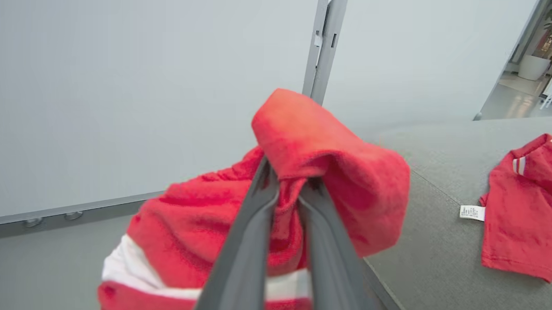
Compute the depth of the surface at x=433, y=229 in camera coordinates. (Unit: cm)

38.8 centimeters

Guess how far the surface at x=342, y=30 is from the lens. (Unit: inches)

25.2 inches

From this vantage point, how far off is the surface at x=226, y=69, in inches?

22.4 inches

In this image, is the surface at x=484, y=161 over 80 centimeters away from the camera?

No

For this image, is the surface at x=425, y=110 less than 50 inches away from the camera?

Yes

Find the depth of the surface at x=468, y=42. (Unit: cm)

88.0 centimeters

